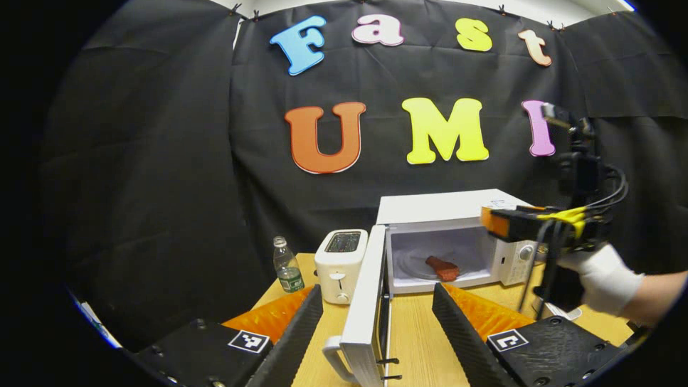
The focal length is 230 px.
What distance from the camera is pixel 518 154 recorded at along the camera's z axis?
28.65 inches

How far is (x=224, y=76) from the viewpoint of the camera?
732 millimetres

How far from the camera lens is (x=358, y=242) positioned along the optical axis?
55.4 cm

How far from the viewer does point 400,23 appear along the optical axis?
701mm

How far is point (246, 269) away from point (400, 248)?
0.62 metres

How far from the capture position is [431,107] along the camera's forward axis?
0.77 m

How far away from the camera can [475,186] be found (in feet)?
2.60

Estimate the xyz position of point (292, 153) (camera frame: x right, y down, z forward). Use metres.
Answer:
(-0.200, -0.170, 0.835)

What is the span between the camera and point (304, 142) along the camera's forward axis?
32.47 inches

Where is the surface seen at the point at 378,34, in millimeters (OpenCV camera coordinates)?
(109, -754, 724)

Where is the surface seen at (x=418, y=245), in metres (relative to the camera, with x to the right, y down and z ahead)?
(0.239, 0.197, 0.695)

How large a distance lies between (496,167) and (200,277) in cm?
124.3

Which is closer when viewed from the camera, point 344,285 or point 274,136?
point 344,285

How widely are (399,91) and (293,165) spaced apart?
1.693ft

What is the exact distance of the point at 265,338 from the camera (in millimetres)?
75

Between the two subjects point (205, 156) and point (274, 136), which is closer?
point (205, 156)

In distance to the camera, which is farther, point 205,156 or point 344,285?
point 205,156

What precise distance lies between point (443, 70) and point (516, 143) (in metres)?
0.47

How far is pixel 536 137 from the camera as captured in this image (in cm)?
69.3

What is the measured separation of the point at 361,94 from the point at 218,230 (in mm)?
786

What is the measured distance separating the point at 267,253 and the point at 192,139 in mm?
599
